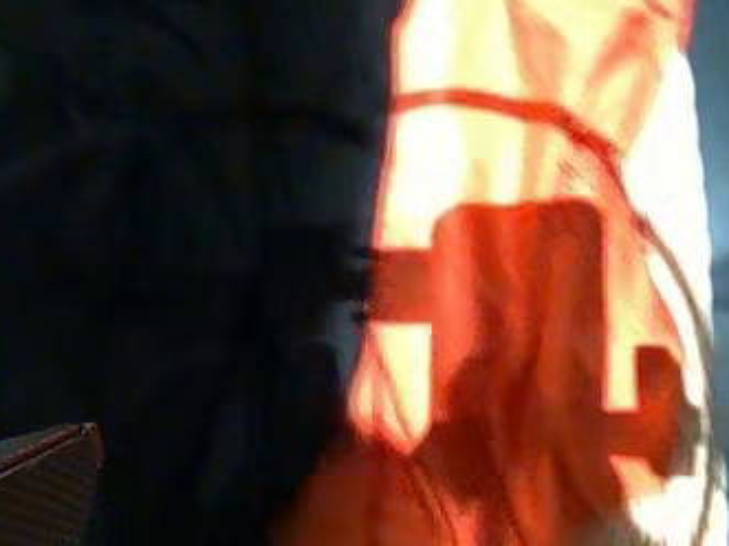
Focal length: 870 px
Input: how far away is the black garment located at (x=131, y=172) from the camera in this shot
(Unit: centimetres)
Output: 25 cm
Input: I'd like the distance from the camera to the spot at (x=487, y=377). (Unit: centimetres)
Output: 26 cm
Input: Tell me how far into the scene the spot at (x=47, y=214) sits, measured from the camera. (Unit: centimetres)
Output: 24 cm
Input: How far into the scene is the spot at (x=29, y=51), counting from the camera? (Unit: centimetres)
Output: 24 cm
Input: Give me the range from the camera to the spot at (x=280, y=205). (Unit: centimetres)
Output: 25 cm
Input: The spot at (x=567, y=150) — depth? (Unit: centimetres)
Output: 26 cm
Input: In this picture, how far from the camera is the spot at (x=463, y=386)? (Unit: centimetres)
Output: 26 cm
Input: dist the black garment located at (x=131, y=172) to the spot at (x=463, y=386)? (Unit: centimetres)
Output: 11 cm
